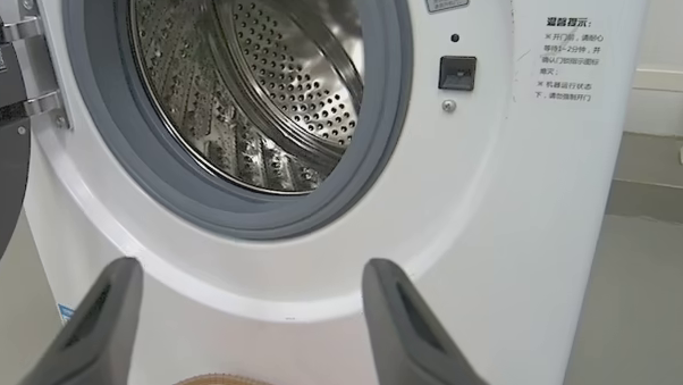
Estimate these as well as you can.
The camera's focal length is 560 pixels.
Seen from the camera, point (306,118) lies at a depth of 31.2 inches.
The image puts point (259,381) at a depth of 22.6 inches.
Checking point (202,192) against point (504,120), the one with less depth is point (504,120).
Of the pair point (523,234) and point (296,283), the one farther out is point (296,283).
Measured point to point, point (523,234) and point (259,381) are 12.5 inches apart.
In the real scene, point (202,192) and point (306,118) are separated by 10.9 inches, point to point.
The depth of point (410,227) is 17.6 inches.
